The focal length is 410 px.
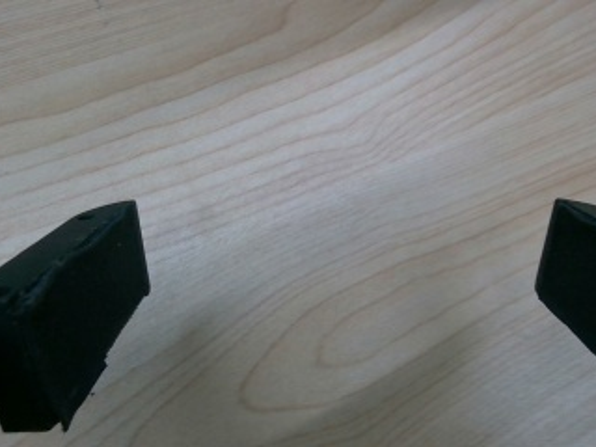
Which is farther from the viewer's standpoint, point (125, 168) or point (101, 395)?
point (125, 168)

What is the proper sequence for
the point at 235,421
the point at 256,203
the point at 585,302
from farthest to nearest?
the point at 256,203 → the point at 235,421 → the point at 585,302

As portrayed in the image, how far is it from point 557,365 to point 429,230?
0.05m

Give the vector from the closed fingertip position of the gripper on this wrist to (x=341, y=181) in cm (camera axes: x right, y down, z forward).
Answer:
(0.1, -1.6, 2.5)

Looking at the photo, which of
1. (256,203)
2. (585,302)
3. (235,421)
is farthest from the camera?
(256,203)

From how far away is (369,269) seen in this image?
124 millimetres

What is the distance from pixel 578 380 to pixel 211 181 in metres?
0.12

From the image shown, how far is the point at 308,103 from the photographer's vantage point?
0.491 feet

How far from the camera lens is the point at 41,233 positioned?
0.12 meters

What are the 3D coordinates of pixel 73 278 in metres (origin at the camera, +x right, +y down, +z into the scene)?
(-0.036, 0.009, 0.065)

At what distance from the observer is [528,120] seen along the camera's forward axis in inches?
5.94

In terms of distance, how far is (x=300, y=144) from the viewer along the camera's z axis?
0.465ft

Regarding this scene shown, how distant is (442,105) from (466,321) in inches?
3.22

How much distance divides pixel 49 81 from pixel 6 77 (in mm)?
15

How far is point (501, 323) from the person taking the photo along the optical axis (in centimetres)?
11.8

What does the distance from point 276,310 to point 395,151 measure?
2.73 inches

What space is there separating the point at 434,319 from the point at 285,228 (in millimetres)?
53

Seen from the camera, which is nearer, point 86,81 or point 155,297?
point 155,297

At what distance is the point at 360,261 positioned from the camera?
0.12 m

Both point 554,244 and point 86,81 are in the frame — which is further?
point 86,81

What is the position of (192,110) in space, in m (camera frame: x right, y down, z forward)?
(-0.037, -0.040, 0.146)

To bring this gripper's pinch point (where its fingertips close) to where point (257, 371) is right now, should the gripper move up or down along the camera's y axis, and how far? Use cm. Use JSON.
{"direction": "down", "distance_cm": 3.8}

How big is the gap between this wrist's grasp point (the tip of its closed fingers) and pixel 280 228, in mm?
26

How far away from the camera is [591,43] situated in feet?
0.56

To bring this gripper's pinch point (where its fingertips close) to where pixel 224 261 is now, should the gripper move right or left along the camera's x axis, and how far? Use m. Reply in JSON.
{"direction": "left", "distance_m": 0.036}

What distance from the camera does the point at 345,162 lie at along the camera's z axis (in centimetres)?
13.9

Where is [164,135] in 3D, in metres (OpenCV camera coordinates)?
(-0.046, -0.030, 0.141)
